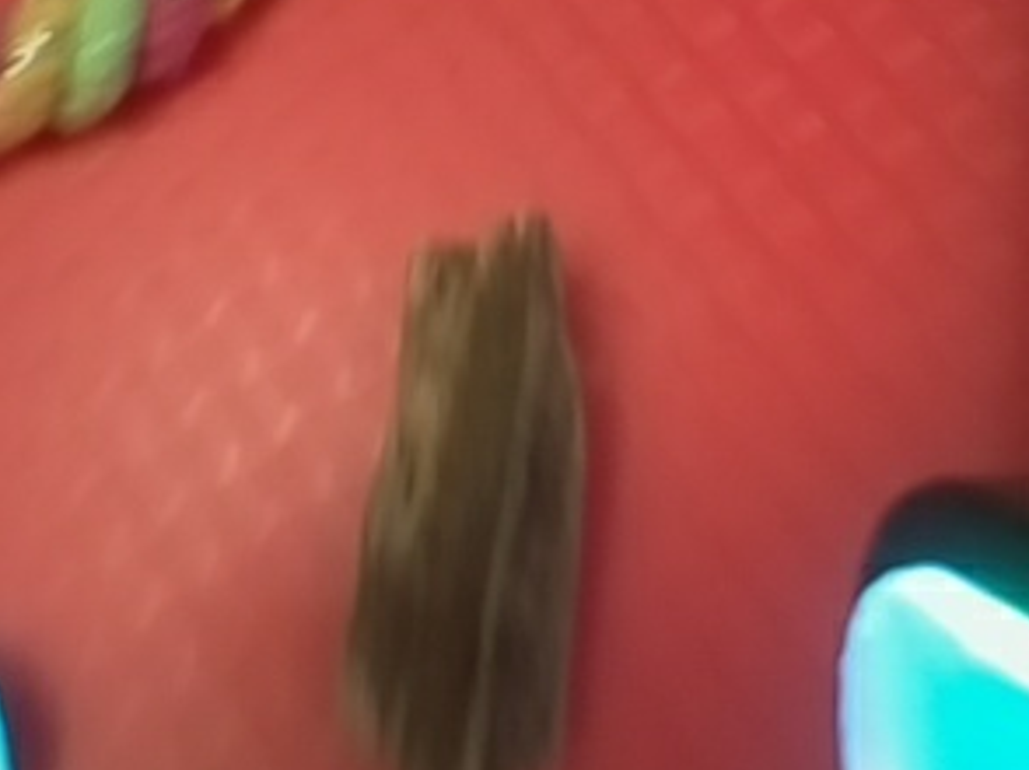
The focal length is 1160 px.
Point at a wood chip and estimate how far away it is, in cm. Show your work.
Position in the image: (470, 589)
Opposite edges: (361, 529), (580, 558)
Apparent size = √((580 − 361)² + (558 − 529)²) = 221 px
Physical size ≈ 2.4 cm
Distance = focal length × physical size ÷ apparent size = 1160 × 2.4 ÷ 221 = 12.6 cm
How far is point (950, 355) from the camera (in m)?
0.134
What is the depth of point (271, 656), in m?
0.136
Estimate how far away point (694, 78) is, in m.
0.146
